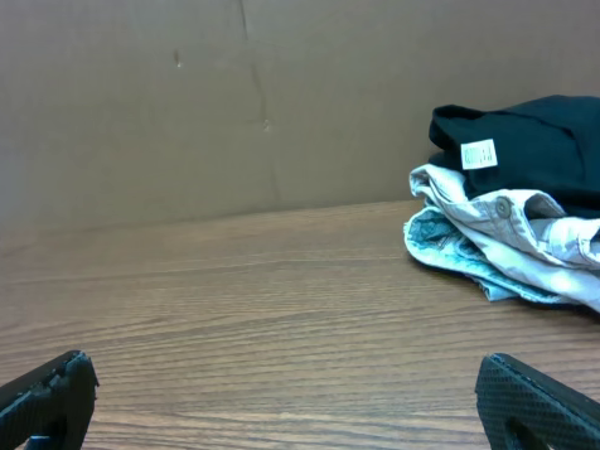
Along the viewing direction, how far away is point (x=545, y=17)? 506 millimetres
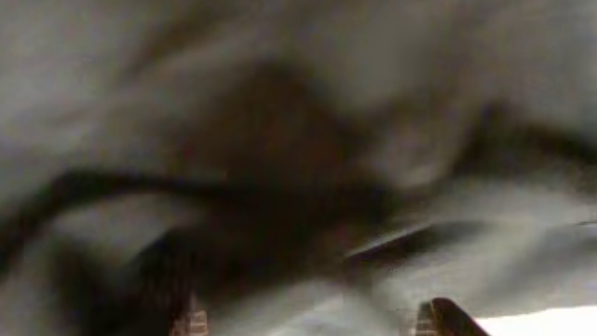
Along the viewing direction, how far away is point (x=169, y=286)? 151 millimetres
